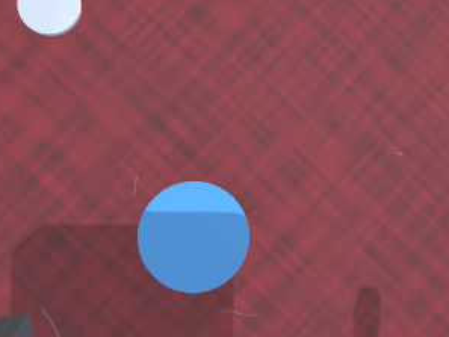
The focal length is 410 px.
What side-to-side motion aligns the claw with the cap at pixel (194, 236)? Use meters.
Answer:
That's 0.016 m to the left.
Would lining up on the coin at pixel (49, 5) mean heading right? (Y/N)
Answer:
N
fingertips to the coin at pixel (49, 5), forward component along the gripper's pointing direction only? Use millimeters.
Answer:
Looks like 76 mm.
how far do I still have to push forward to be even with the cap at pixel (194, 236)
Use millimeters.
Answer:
About 24 mm.
